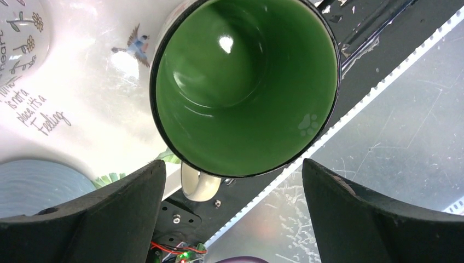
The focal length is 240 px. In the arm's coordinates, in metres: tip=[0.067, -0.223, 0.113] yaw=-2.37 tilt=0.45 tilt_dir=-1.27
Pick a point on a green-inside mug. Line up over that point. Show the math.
Green-inside mug: at (245, 78)
Going straight down, the gripper lands at: (216, 117)
Gap right in the image ≈ 0.029 m
Gap up in the image ≈ 0.032 m
Image right, in the arm's axes = (cos(yaw), sin(yaw)) = (cos(-2.37), sin(-2.37)) = (-0.717, -0.697)
Image up, in the arm's axes = (-sin(yaw), cos(yaw)) = (0.697, -0.717)
Move = gap right * image right + gap up * image up = 0.029 * (-0.717, -0.697) + 0.032 * (0.697, -0.717) = (0.002, -0.043) m
Target = tip + move = (0.067, -0.223) + (0.002, -0.043) = (0.069, -0.266) m
Distance to move = sqrt(0.002^2 + (-0.043)^2) = 0.043 m
Lined up before moving (within 0.02 m)? 0.043 >= 0.02, so no
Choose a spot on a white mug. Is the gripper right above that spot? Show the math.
White mug: at (24, 26)
Going straight down, the gripper lands at: (216, 117)
Gap right in the image ≈ -0.114 m
Gap up in the image ≈ 0.078 m
Image right, in the arm's axes = (cos(yaw), sin(yaw)) = (cos(-2.37), sin(-2.37)) = (-0.717, -0.697)
Image up, in the arm's axes = (-sin(yaw), cos(yaw)) = (0.697, -0.717)
Move = gap right * image right + gap up * image up = -0.114 * (-0.717, -0.697) + 0.078 * (0.697, -0.717) = (0.136, 0.024) m
Target = tip + move = (0.067, -0.223) + (0.136, 0.024) = (0.203, -0.199) m
Distance to move = sqrt(0.136^2 + 0.024^2) = 0.138 m
Lined up (within 0.02 m)? 0.138 >= 0.02, so no
